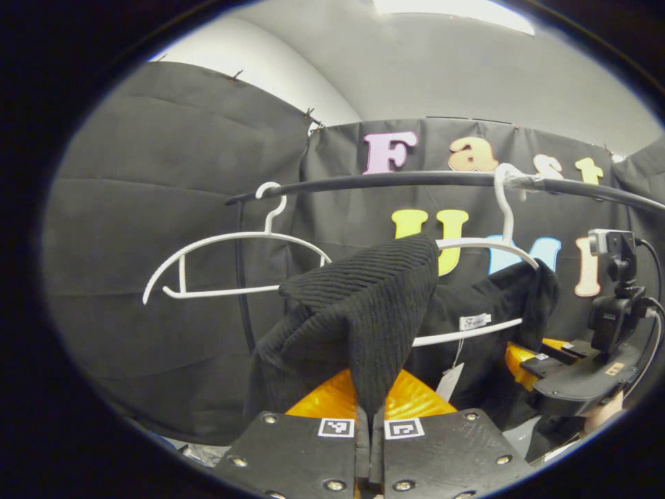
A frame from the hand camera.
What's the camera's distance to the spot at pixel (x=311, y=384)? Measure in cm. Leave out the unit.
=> 12.8
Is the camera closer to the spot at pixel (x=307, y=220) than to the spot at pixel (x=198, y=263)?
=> no
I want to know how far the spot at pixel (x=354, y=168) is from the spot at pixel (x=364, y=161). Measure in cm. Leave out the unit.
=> 6.9
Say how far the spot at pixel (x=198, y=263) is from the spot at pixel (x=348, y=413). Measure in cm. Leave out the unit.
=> 87.1
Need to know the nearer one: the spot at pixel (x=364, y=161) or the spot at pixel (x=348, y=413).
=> spot at pixel (x=348, y=413)
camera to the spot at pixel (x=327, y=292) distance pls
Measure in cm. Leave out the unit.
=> 11.5
